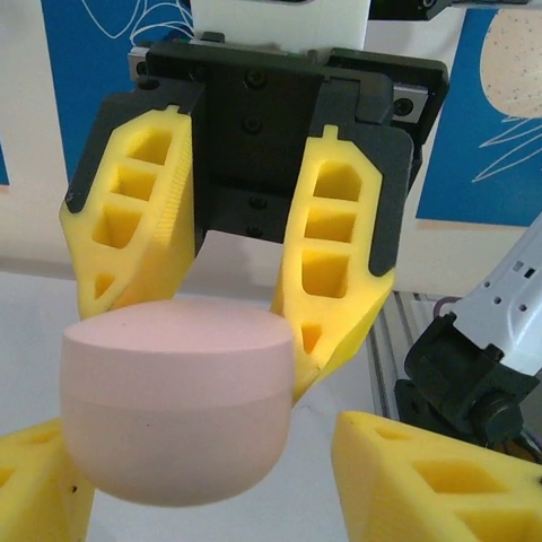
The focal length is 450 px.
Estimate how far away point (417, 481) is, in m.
0.063
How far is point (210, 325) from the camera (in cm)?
7.2
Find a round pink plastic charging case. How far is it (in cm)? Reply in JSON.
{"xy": [176, 388], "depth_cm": 5.8}
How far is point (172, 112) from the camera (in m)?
0.117
